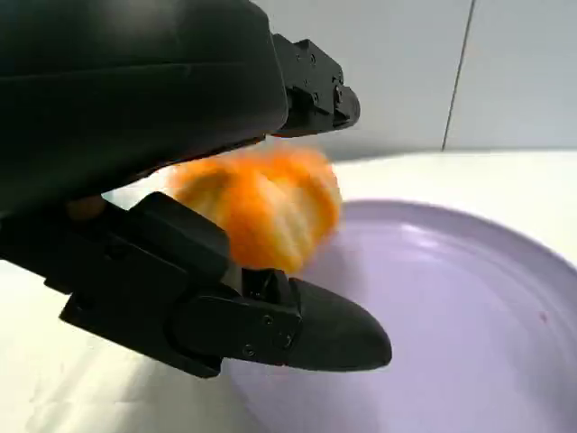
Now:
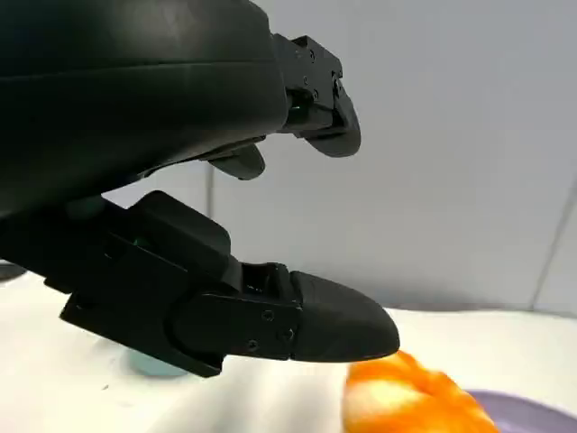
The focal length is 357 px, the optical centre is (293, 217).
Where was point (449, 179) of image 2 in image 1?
[351, 15]
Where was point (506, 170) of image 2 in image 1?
out of view
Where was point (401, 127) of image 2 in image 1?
out of view
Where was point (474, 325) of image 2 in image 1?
[390, 166]
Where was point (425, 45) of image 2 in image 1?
out of view
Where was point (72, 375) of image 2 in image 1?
out of view
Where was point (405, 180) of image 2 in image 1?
[306, 24]
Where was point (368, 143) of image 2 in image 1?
out of view
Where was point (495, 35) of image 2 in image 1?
out of view
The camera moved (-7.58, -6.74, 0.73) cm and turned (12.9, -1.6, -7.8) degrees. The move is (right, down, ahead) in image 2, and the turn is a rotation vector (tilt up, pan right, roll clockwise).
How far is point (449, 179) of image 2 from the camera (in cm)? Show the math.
Match in image 1: (351, 15)
Lens distortion: small
Corrected for the turn = (351, 15) rotated by (-12.9, 1.6, 7.8) degrees = (375, 119)
Shift in x = 375 − 449 = -74 px
Pixels from centre = 375 − 293 = 82 px
Depth = (focal length × move right − pixels from centre × move ahead) / shift = (357 × (-7.58) − 82 × 0.73) / (-74) = (-2706.06 − 59.86) / (-74) = -2765.92 / (-74) = 37.4 cm
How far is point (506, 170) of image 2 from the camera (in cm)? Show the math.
Match in image 1: out of view, so can't triangulate
Estimated depth ≈ 35.8 cm
